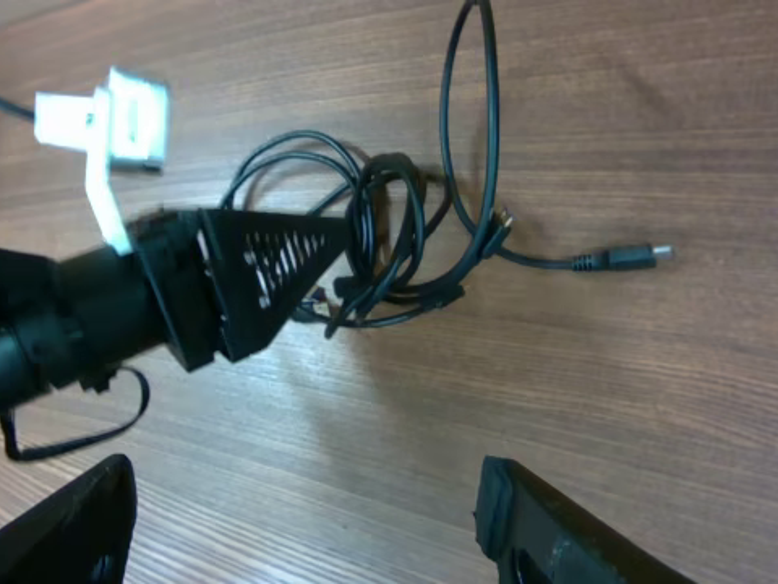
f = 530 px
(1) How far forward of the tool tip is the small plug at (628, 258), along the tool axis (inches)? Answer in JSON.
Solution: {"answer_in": 8.5}
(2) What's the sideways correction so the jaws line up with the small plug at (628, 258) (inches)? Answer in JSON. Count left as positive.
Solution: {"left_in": -7.2}
